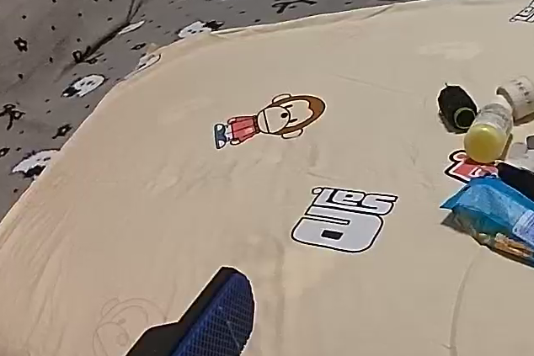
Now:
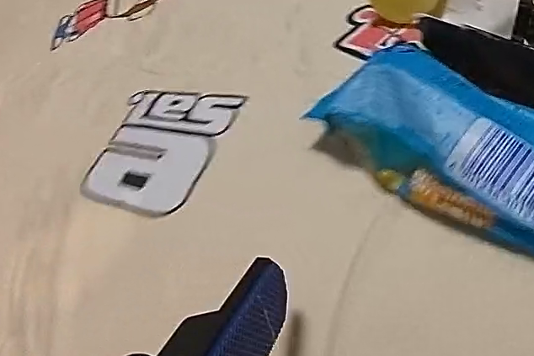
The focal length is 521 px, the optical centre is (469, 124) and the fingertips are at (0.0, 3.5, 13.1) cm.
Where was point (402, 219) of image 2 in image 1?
[488, 255]
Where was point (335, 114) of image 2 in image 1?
[458, 206]
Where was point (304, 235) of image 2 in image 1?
[441, 263]
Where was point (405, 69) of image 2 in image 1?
[493, 187]
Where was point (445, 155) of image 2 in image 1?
[512, 225]
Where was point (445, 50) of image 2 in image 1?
[510, 178]
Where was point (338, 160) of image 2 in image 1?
[455, 229]
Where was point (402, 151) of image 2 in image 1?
[491, 224]
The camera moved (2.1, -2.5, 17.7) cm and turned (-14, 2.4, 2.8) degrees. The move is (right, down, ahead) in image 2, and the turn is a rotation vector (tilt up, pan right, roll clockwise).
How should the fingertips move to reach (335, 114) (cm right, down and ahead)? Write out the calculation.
In image 1: (458, 206)
Lens distortion: small
Corrected for the turn = (458, 206) rotated by (14, -2.4, -2.8) degrees = (437, 79)
Disparity in x = 437 − 335 = 102 px
Pixels from centre = 437 − 469 = -32 px
Depth = (focal length × move right − pixels from centre × move ahead) ÷ disparity = (521 × 2.1 − (-32) × 17.7) ÷ 102 = (1094.1 − (-566.4)) ÷ 102 = 1660.5 ÷ 102 = 16.3 cm
Right of the camera = (x − centre x) × depth ÷ focal length = (335 − 469) × 16.3 ÷ 521 = -4.2 cm
Down from the camera = (y − centre y) × depth ÷ focal length = (114 − 124) × 16.3 ÷ 521 = -0.3 cm
From the fingertips = (right, down, depth) − fingertips = (-4.2, -0.3, 16.3) − (0.0, 3.5, 13.1) = (-4.2, -3.8, 3.2) cm
Is that point where the fingertips would close? no
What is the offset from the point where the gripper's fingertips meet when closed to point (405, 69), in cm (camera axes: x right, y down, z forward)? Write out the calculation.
In image 1: (493, 187)
Lens distortion: small
Corrected for the turn = (493, 187) rotated by (14, -2.4, -2.8) degrees = (471, 58)
Disparity in x = 471 − 405 = 66 px
Pixels from centre = 471 − 469 = 2 px
Depth = (focal length × move right − pixels from centre × move ahead) ÷ disparity = (521 × 2.1 − 2 × 17.7) ÷ 66 = (1094.1 − 35.4) ÷ 66 = 1058.7 ÷ 66 = 16.0 cm
Right of the camera = (x − centre x) × depth ÷ focal length = (405 − 469) × 16.0 ÷ 521 = -2.0 cm
Down from the camera = (y − centre y) × depth ÷ focal length = (69 − 124) × 16.0 ÷ 521 = -1.7 cm
From the fingertips = (right, down, depth) − fingertips = (-2.0, -1.7, 16.0) − (0.0, 3.5, 13.1) = (-2.0, -5.2, 2.9) cm
Is that point where the fingertips would close? no
